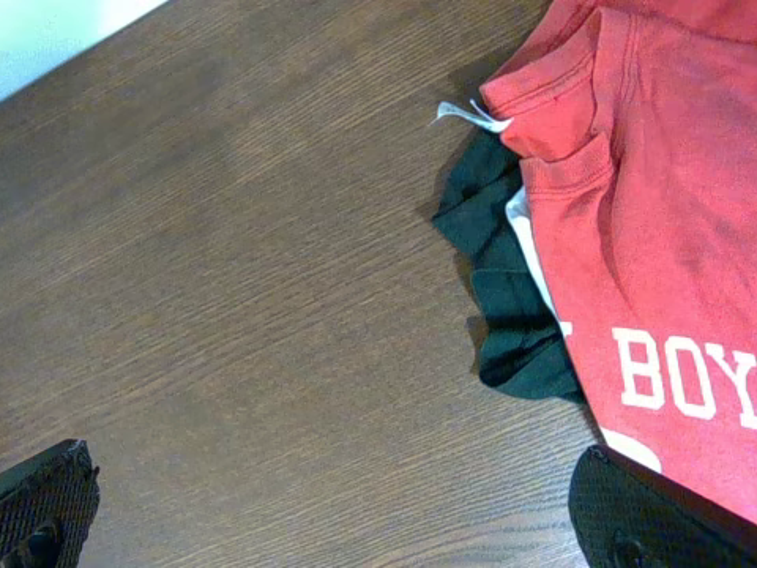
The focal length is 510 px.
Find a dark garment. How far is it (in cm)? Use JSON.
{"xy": [524, 365], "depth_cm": 28.7}
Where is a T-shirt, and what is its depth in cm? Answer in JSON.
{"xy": [672, 133], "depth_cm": 26.9}
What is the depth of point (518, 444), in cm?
29.6
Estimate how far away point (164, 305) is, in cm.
34.4
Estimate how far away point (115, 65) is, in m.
0.365
